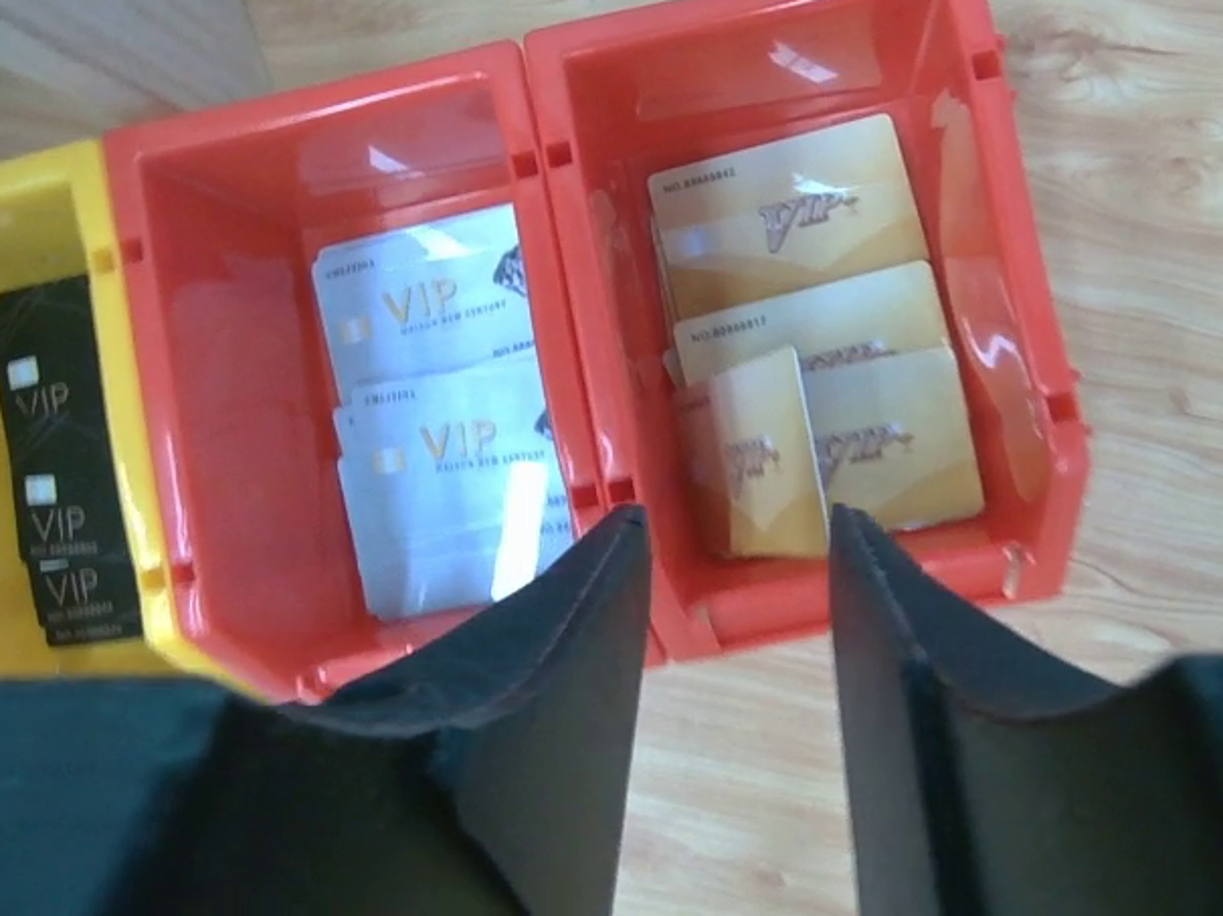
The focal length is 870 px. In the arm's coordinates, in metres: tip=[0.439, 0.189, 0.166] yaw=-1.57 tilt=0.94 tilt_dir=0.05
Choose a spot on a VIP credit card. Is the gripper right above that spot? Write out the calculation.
VIP credit card: pixel (421, 288)
Going straight down, the gripper lands at: (752, 508)
Gap right in the image ~ -0.115 m
Gap up in the image ~ 0.076 m
Image right, in the arm's axes = (cos(yaw), sin(yaw)) = (cos(-1.57), sin(-1.57)) = (0.001, -1.000)
Image up, in the arm's axes = (-sin(yaw), cos(yaw)) = (1.000, 0.001)
Move = gap right * image right + gap up * image up = -0.115 * (0.001, -1.000) + 0.076 * (1.000, 0.001) = (0.076, 0.115) m
New position = tip + move = (0.439, 0.189) + (0.076, 0.115) = (0.515, 0.304) m
Length of the move = sqrt(0.076**2 + 0.115**2) = 0.138 m
Lined up (within 0.02 m)? 0.138 >= 0.02, so no
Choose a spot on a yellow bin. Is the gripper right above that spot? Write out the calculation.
Yellow bin: pixel (5, 227)
Going straight down, the gripper lands at: (752, 508)
Gap right in the image ~ -0.220 m
Gap up in the image ~ 0.085 m
Image right, in the arm's axes = (cos(yaw), sin(yaw)) = (cos(-1.57), sin(-1.57)) = (0.001, -1.000)
Image up, in the arm's axes = (-sin(yaw), cos(yaw)) = (1.000, 0.001)
Move = gap right * image right + gap up * image up = -0.220 * (0.001, -1.000) + 0.085 * (1.000, 0.001) = (0.085, 0.220) m
New position = tip + move = (0.439, 0.189) + (0.085, 0.220) = (0.524, 0.409) m
Length of the move = sqrt(0.085**2 + 0.220**2) = 0.236 m
Lined up (within 0.02 m)? 0.236 >= 0.02, so no
